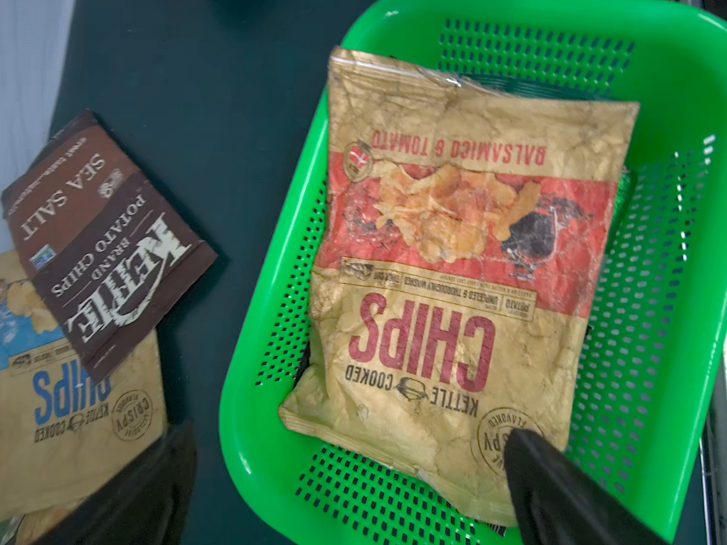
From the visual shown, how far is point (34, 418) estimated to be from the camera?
332 millimetres

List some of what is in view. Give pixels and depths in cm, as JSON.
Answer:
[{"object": "green basket", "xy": [726, 77], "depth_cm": 19.7}, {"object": "brown Kettle bag", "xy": [103, 246], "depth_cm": 33.4}, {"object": "tan blue-printed bag", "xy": [53, 399], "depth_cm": 33.4}, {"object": "tan red-printed CHIPS bag", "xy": [455, 282], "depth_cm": 24.5}]

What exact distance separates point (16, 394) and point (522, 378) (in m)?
0.488

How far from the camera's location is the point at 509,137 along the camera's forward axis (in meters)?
0.226

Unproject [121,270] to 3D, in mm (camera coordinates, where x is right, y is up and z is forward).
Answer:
(-246, 2, 326)

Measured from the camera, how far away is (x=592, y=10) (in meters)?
0.217

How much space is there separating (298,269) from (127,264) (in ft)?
0.690

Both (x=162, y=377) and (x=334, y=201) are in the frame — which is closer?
(x=334, y=201)

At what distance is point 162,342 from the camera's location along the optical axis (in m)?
0.345

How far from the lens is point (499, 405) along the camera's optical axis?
23.6 cm

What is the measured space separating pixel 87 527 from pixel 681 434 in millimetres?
253

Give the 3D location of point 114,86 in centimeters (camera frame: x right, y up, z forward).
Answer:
(-31.1, 21.8, 39.4)

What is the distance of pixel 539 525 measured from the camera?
86 millimetres

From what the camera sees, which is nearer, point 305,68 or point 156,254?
point 156,254

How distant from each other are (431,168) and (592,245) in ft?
0.375

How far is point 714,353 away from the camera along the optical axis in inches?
7.18

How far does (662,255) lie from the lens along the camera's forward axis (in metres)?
0.216

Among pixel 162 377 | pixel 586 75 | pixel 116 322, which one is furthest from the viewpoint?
pixel 162 377
